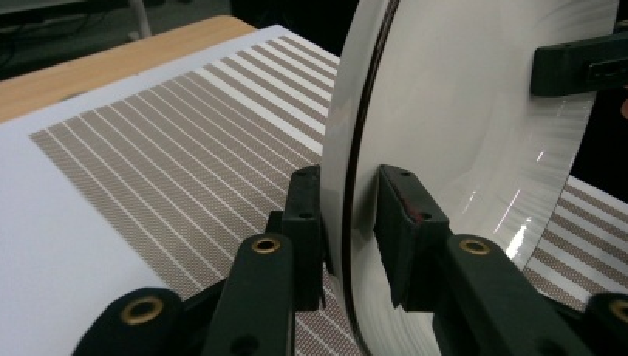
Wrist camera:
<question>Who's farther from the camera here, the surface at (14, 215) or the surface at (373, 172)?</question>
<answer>surface at (14, 215)</answer>
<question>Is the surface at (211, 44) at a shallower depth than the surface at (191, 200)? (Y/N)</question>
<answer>N.</answer>
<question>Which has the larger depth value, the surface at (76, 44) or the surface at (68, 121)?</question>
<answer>surface at (76, 44)</answer>
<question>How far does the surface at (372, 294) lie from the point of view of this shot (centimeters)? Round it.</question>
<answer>11</answer>
